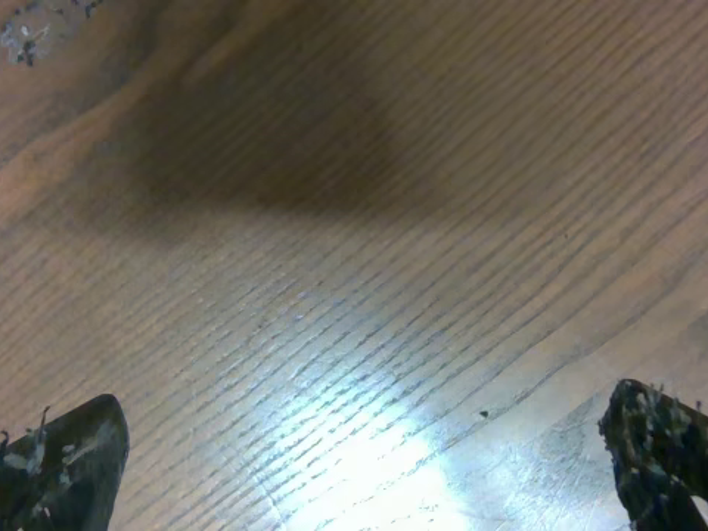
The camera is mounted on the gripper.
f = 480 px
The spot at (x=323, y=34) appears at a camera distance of 16.4cm.
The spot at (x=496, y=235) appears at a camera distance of 17.5cm.
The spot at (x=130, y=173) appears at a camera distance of 16.6cm.
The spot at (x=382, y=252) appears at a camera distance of 17.4cm.
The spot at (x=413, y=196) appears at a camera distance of 17.2cm.
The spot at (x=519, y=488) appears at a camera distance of 18.7cm.
